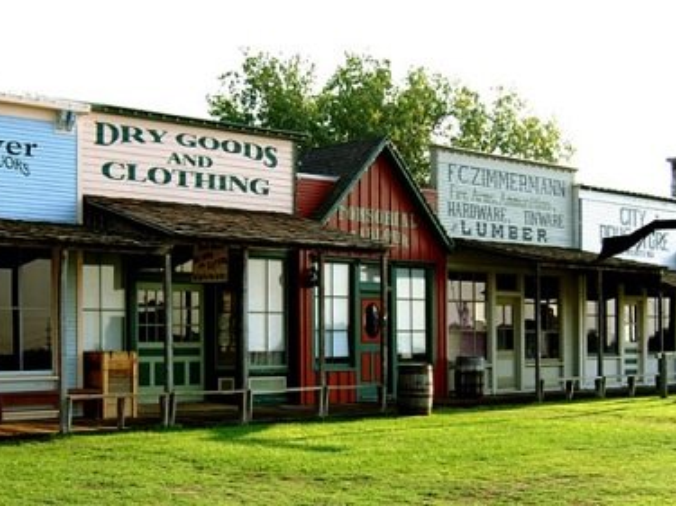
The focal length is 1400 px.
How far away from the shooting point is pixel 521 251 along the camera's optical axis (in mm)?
22949

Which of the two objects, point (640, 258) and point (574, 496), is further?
point (640, 258)

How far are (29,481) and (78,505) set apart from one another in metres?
1.29

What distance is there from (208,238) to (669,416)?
276 inches

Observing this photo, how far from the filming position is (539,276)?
23964mm

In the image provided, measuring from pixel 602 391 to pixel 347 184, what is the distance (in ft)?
19.9

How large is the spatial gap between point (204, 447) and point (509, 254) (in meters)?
9.16

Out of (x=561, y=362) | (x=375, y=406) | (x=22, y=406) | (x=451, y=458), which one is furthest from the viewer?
(x=561, y=362)

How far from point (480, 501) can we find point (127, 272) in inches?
338

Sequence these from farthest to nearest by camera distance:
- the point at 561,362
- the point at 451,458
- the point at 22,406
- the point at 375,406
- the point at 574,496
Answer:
the point at 561,362 > the point at 375,406 > the point at 22,406 > the point at 451,458 > the point at 574,496

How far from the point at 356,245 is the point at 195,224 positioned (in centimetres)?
220

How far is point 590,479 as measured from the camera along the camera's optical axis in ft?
39.0

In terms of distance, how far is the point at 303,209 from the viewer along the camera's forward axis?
2047 centimetres

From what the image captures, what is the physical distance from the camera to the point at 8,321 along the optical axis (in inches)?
660

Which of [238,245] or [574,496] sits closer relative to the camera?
[574,496]

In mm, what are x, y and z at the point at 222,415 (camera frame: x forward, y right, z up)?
(17803, -1458, -2053)

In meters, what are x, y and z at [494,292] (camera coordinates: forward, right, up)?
(24.18, 2.72, -0.69)

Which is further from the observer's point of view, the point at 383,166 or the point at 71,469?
the point at 383,166

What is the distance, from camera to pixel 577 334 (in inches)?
1016

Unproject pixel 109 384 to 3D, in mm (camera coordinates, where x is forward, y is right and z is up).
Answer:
(17133, -2776, -1598)

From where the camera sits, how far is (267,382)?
65.8 feet

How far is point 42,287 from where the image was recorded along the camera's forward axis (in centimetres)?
1710

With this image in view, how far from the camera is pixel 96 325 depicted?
701 inches
